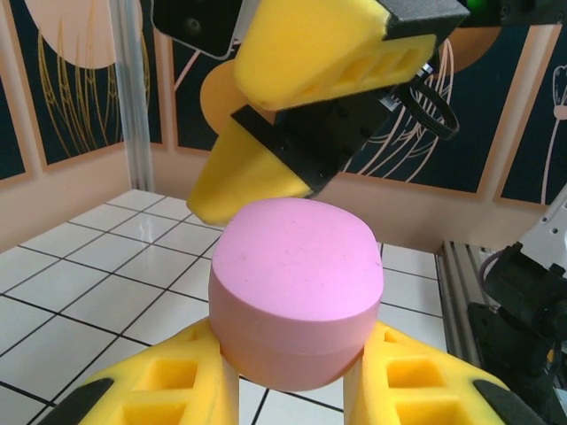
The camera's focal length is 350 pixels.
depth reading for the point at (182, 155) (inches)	33.1
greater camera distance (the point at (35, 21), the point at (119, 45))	point at (119, 45)
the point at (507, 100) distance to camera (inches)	23.7
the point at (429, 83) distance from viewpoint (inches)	24.5
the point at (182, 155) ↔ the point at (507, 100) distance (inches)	26.7
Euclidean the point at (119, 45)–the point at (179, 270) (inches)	20.5
